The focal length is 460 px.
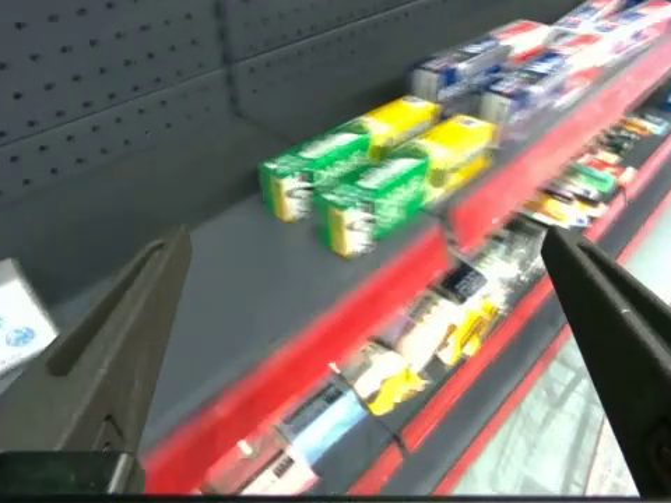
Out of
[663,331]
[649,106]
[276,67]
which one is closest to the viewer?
[663,331]

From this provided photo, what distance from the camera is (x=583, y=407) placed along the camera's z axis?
4.247 ft

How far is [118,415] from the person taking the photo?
9.0 centimetres

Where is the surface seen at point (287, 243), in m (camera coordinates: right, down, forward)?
(-0.039, -0.006, 0.382)

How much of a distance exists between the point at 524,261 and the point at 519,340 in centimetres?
45.2

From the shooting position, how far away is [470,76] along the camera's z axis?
528mm

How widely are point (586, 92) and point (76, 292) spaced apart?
593 millimetres

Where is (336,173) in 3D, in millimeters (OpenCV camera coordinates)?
(1, -67, 405)

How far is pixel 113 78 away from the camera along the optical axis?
0.470 metres

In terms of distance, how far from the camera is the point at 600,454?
3.858 ft

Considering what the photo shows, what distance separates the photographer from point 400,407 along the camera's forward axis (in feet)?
2.415

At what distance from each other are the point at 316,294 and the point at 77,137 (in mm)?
316

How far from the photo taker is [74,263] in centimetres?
38.4

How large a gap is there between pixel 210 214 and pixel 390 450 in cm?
47.6

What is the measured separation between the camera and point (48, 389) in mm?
80

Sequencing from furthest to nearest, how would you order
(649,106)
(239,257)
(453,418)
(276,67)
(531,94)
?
(649,106) → (453,418) → (276,67) → (531,94) → (239,257)

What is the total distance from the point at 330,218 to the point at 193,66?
29.4 cm

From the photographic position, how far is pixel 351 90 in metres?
0.626

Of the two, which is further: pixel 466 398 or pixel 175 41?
pixel 466 398

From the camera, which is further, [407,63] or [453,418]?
[453,418]

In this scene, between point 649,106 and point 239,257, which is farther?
point 649,106

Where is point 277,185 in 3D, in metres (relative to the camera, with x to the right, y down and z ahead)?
(-0.047, -0.054, 0.383)

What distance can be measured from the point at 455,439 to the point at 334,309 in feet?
3.006
